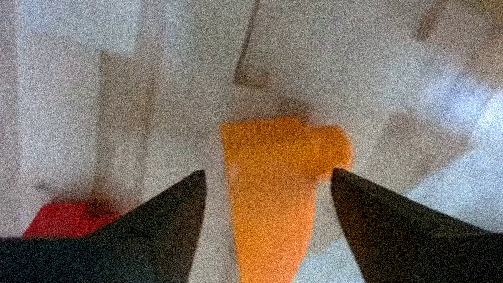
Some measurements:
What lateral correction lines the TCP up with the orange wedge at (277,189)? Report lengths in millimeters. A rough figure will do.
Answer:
Right by 1 mm
